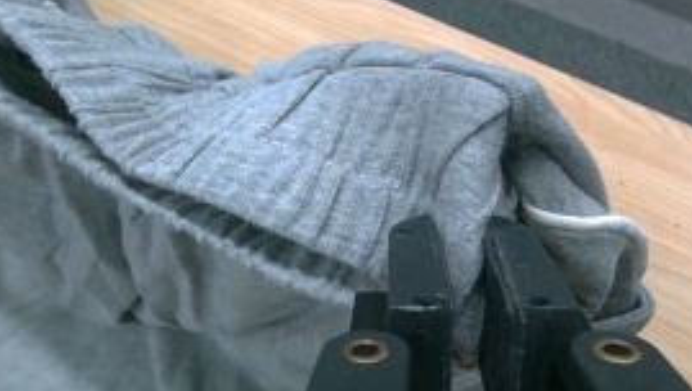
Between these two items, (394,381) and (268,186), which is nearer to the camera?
(394,381)

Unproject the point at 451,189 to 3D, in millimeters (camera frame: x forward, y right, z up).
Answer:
(108, 21, 1)

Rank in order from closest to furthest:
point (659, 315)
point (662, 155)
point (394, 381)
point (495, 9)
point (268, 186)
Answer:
point (394, 381), point (268, 186), point (659, 315), point (662, 155), point (495, 9)

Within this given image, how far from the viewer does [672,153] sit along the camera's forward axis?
36.5cm

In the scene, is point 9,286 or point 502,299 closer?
point 502,299

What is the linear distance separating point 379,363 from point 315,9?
432 mm

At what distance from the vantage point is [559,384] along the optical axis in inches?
2.80

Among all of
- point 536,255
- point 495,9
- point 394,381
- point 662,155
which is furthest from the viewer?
point 495,9

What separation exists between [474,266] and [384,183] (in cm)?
3.1

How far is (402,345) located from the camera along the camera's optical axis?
0.070 metres

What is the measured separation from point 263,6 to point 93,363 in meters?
0.302

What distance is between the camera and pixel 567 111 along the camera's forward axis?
1.279 ft

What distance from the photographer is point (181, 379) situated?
10.75 inches

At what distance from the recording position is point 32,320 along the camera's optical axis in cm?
29.9

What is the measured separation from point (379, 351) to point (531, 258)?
33 millimetres

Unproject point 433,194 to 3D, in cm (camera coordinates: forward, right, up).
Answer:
(11.1, 1.8, 0.0)

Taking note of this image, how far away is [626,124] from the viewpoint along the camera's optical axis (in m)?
0.382

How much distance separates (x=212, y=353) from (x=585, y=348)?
0.240m

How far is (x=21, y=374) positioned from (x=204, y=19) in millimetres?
286

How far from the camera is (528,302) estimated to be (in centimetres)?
7.5

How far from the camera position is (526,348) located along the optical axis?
73mm

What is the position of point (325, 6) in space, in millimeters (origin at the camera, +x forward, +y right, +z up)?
(464, -15, 152)

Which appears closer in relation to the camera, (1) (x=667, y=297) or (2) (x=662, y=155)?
(1) (x=667, y=297)
